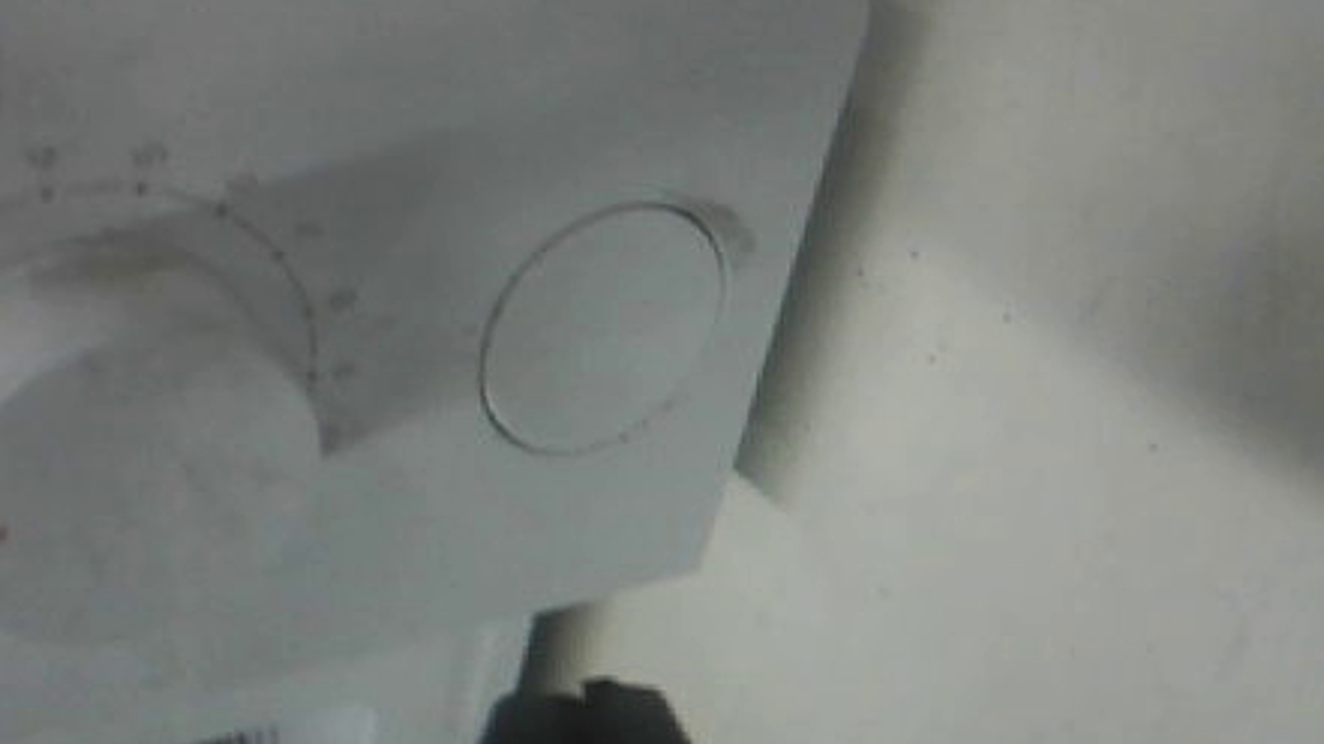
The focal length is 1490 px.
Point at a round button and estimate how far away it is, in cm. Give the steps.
Pixel: (601, 328)
Opposite edges: (499, 430), (701, 228)
Span in the image = √((701 − 499)² + (430 − 228)²) = 286 px
True span ≈ 3.5 cm
Distance = focal length × true span / span in the image = 1490 × 3.5 / 286 = 18.2 cm
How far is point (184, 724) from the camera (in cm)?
18.3
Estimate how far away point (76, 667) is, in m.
0.169
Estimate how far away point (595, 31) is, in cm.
16.0
